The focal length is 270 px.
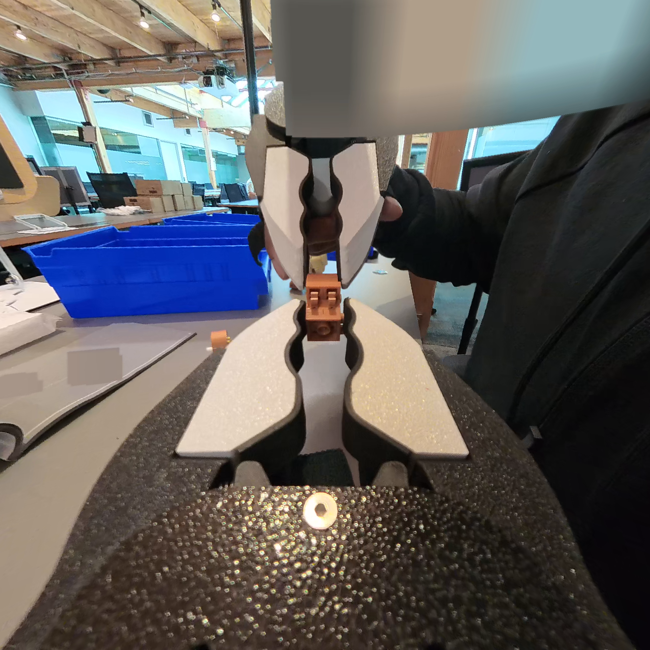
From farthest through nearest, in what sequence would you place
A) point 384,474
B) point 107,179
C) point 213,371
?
point 107,179, point 213,371, point 384,474

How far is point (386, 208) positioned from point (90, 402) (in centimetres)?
30.0

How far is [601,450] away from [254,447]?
0.547ft

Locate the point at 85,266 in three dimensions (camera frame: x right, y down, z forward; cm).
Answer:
(-31.3, -7.7, 35.6)

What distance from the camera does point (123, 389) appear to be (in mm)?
262

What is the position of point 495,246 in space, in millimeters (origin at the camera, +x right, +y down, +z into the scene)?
(207, -95, 330)

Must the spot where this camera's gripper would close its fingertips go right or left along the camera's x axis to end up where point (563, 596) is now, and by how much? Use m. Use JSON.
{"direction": "right", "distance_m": 0.038}

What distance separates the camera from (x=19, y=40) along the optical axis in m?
4.50

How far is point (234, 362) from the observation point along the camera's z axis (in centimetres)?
8.8

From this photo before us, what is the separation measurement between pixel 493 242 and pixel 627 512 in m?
0.29

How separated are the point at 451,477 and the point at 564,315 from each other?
0.624 ft

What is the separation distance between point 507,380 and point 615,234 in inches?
4.55

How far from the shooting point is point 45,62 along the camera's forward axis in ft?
15.93

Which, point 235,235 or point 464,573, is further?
point 235,235

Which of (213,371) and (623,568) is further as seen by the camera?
(623,568)

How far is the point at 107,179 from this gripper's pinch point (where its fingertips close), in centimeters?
343.1

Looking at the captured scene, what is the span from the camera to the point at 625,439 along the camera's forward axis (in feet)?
0.40

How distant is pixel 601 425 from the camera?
13.4cm

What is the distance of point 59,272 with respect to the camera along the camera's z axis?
0.36 m

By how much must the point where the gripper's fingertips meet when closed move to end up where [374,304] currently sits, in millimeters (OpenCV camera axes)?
(84, -24, 316)

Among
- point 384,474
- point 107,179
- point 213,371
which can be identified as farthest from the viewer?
point 107,179

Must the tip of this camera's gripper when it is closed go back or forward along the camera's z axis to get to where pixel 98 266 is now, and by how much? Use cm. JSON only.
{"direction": "forward", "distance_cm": 21.5}

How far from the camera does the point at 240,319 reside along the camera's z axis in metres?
0.40

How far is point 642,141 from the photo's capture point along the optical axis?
0.16m

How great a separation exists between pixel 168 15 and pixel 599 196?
6138 millimetres

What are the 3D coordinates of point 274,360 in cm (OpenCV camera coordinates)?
(-1.7, 1.1, 8.9)
